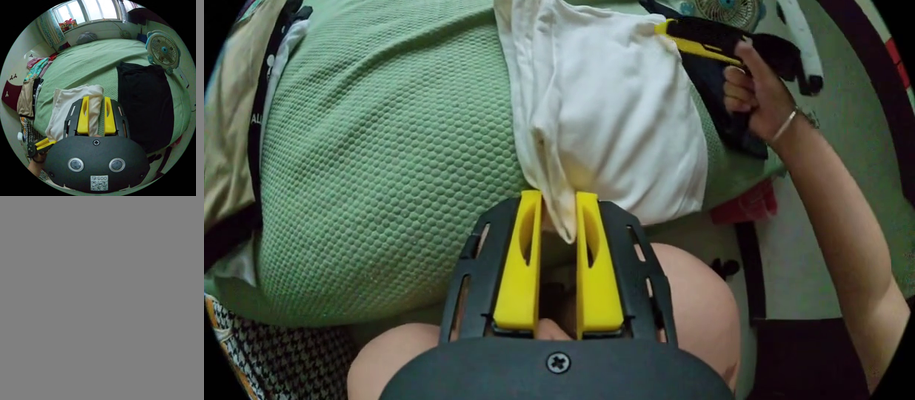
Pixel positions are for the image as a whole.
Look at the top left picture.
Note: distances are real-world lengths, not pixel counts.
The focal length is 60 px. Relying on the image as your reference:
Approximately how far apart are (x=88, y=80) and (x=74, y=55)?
56.4 centimetres

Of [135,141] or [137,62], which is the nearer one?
[135,141]

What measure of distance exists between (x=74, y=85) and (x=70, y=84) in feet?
0.090

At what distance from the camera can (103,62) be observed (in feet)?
1.128

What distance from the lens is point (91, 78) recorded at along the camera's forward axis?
29.0 centimetres

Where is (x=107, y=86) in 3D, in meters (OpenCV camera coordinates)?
(0.043, -0.057, 0.249)

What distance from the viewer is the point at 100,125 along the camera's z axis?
0.192 meters

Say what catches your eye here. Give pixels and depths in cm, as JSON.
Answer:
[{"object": "black garment", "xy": [145, 98], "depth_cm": 18.0}]

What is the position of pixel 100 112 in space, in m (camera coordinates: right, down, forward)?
(0.013, 0.051, 0.209)

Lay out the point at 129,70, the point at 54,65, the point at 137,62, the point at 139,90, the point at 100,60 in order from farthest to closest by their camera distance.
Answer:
the point at 54,65 > the point at 100,60 > the point at 137,62 > the point at 129,70 > the point at 139,90

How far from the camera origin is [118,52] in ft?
1.231

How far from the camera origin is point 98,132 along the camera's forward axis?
183mm

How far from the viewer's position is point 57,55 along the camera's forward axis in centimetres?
89.3

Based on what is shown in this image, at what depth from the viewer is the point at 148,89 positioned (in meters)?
0.188

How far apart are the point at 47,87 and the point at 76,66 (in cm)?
30.4

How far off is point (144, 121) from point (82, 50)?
0.946m

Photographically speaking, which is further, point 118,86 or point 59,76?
point 59,76

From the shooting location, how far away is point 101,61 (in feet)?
1.170
